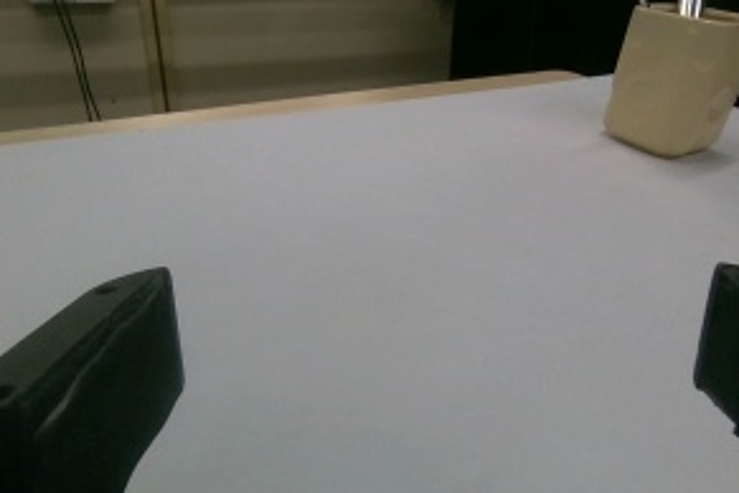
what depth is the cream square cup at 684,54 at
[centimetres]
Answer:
Around 41.9 centimetres
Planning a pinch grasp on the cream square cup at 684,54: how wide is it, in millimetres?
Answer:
Around 98 millimetres
